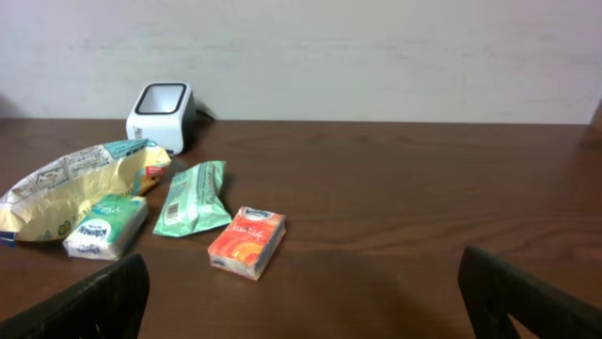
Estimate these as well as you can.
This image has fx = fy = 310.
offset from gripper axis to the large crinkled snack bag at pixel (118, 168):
Left: 0.214 metres and down: 0.077 metres.
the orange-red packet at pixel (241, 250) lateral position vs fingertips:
Left: 0.054 metres.
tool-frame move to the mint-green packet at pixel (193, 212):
Left: 0.114 metres, down: 0.108 metres and forward: 0.206 metres.
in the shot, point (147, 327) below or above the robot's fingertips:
Below.
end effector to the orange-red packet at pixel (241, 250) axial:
0.155 metres.
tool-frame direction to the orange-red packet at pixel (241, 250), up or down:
Down.
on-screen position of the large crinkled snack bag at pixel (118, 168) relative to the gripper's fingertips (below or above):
Above.
